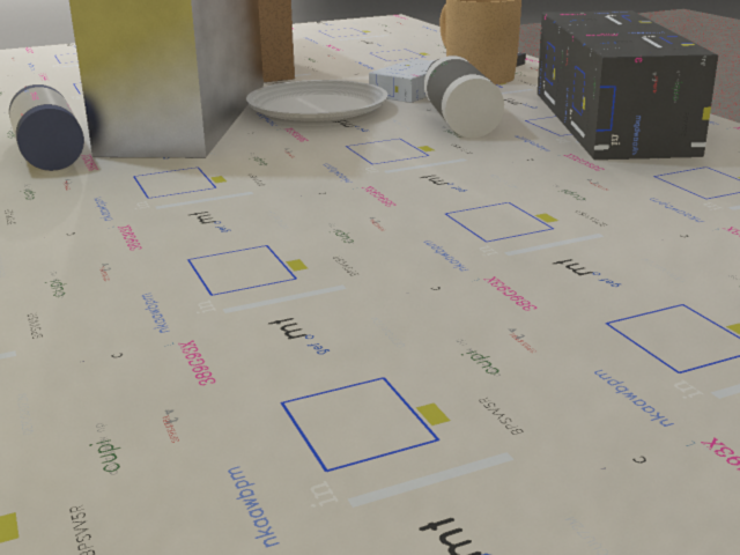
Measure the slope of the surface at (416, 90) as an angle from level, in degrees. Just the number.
90
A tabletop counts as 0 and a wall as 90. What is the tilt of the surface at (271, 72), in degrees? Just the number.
90
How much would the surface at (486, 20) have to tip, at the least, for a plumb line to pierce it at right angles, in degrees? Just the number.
90
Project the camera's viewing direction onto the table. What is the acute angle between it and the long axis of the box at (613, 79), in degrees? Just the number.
2
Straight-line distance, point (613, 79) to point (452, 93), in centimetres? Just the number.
13.5
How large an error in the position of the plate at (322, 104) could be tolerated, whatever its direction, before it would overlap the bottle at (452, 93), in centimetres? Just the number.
3.6
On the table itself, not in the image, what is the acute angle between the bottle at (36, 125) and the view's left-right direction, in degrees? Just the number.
66
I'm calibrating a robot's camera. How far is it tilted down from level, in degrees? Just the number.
25
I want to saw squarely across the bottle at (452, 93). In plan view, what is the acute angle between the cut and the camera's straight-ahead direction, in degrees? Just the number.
82
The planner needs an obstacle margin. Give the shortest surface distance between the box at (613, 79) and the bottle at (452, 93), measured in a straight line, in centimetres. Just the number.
5.9
